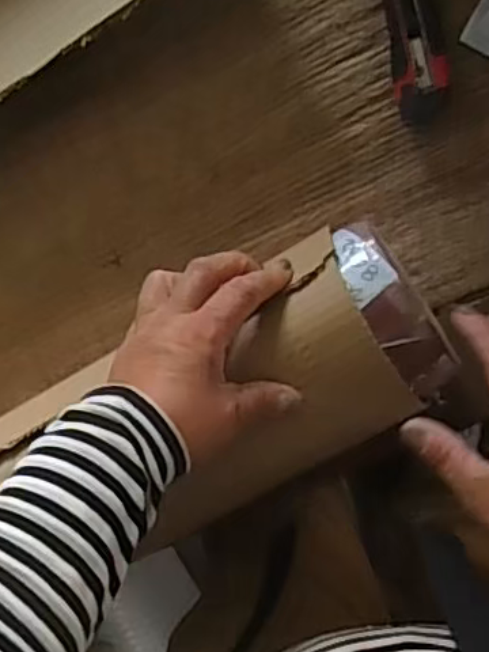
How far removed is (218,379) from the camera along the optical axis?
0.433 metres

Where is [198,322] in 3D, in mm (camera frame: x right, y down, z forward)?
(-25, -2, 430)

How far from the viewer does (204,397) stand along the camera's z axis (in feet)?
1.379

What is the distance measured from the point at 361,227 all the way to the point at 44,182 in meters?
0.280

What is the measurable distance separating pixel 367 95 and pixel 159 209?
185 millimetres

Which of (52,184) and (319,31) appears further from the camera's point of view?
(52,184)

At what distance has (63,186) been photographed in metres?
0.624

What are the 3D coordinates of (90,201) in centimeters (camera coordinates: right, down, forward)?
(-12.4, -10.0, 62.2)

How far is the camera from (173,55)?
0.594m

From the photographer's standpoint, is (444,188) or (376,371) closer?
(376,371)

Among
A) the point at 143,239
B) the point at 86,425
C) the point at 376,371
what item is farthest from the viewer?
the point at 143,239

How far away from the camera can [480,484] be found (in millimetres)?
410

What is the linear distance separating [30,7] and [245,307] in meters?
0.311

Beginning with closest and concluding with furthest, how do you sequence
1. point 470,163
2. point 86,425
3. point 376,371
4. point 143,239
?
point 86,425, point 376,371, point 470,163, point 143,239

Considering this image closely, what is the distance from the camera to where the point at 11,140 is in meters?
0.621

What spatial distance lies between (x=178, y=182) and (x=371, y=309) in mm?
223

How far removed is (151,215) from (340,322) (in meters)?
0.225

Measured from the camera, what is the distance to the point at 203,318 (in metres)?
0.430

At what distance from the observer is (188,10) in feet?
1.921

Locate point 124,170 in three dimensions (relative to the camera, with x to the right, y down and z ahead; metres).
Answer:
(-0.096, -0.124, 0.613)

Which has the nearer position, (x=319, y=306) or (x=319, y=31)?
(x=319, y=306)

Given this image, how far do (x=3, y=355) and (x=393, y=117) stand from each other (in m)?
0.367

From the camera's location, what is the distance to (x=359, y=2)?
1.826 feet
